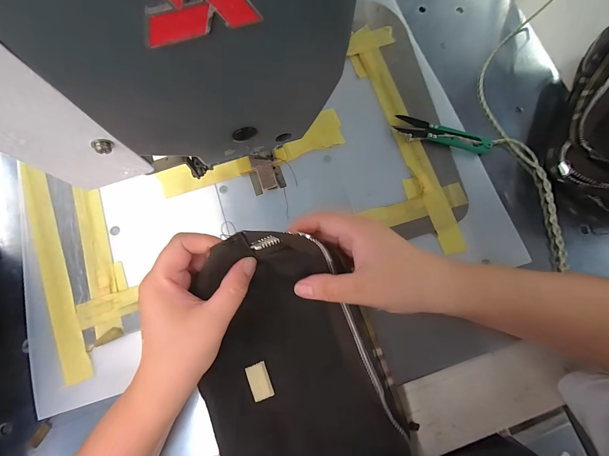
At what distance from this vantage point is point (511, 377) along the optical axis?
263 millimetres

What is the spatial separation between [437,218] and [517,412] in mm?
199

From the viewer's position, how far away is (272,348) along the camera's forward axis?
24.1 cm

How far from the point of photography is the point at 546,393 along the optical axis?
26.4 cm

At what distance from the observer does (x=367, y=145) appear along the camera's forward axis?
295 millimetres

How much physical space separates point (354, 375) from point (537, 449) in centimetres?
93.6

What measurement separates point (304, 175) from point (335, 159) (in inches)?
1.53

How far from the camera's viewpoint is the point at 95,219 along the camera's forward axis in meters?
0.275

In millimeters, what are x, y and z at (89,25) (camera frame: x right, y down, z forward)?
(-76, -72, 95)

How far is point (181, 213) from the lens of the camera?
11.17 inches

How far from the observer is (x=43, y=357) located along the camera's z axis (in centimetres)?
24.9

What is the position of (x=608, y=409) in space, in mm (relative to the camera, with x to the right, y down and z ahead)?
(237, 142, 210)

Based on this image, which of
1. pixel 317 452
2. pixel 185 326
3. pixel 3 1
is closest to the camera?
pixel 3 1

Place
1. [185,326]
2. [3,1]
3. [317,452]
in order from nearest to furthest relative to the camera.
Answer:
[3,1] < [185,326] < [317,452]

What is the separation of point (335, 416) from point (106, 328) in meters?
0.226

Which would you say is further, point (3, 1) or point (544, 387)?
point (544, 387)

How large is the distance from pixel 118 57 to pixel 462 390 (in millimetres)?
355

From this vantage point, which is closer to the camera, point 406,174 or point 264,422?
point 264,422

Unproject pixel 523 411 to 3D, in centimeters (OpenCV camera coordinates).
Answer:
(21.1, 17.6, 25.9)

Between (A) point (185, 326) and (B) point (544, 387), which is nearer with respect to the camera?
(A) point (185, 326)

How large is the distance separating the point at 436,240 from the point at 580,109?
19.6cm

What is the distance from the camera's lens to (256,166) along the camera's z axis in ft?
0.939

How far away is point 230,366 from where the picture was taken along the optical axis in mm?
241
